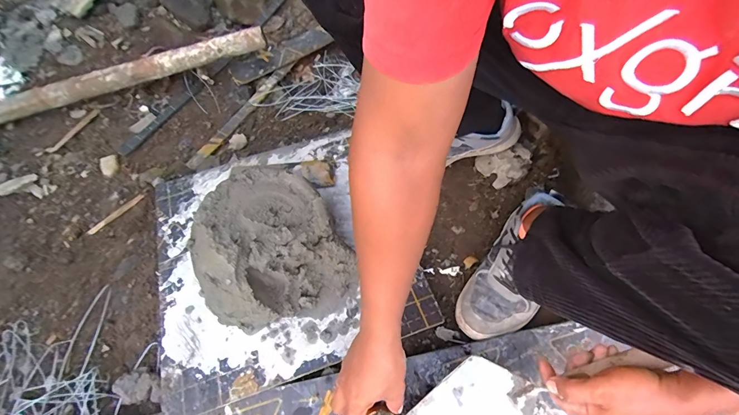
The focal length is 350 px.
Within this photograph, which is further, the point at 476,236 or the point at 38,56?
the point at 38,56

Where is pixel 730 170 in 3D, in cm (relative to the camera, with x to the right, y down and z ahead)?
(23.9, -2.5, 23.0)

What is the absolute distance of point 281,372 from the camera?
517mm

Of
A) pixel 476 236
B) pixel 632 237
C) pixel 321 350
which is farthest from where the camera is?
pixel 476 236

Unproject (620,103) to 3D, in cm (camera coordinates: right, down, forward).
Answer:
(20.0, -8.4, 27.8)

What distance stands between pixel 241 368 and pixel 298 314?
0.370 ft

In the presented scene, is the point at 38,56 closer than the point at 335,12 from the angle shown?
No

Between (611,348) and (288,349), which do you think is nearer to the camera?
(611,348)

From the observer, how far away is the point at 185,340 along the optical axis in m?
0.547

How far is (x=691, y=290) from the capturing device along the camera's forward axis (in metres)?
0.239

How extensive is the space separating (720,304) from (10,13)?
4.591 ft

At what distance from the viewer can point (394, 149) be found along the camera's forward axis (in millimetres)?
297

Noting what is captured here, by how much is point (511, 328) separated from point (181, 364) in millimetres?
509

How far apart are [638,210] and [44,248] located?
0.925 m

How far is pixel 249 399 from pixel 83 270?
1.358 feet

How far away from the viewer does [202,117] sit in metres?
0.809

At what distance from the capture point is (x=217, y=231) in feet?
1.632

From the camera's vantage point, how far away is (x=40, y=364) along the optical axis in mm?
573

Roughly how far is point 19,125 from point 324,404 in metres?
0.882

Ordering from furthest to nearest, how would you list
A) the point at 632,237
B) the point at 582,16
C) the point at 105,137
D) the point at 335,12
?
the point at 105,137 > the point at 335,12 > the point at 632,237 > the point at 582,16

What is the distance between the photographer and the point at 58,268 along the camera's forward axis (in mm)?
645

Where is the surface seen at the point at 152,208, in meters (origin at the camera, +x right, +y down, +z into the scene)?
(-0.425, 0.002, 0.683)

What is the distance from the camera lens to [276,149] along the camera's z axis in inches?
28.97
